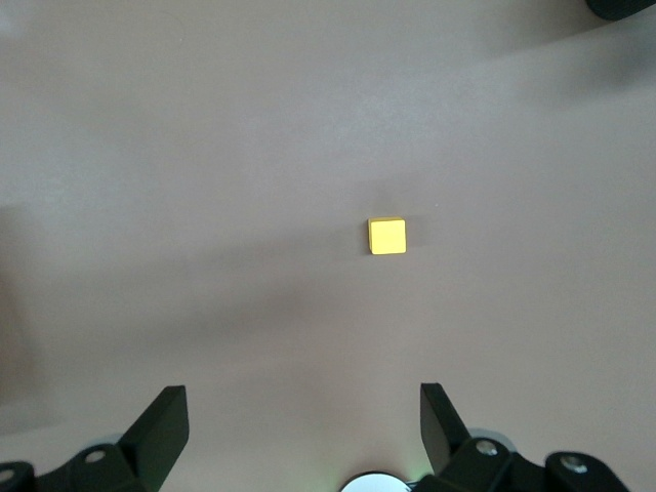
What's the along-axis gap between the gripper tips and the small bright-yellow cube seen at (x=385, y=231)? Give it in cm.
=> approximately 42.8 cm
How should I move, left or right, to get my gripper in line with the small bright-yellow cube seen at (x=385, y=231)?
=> right
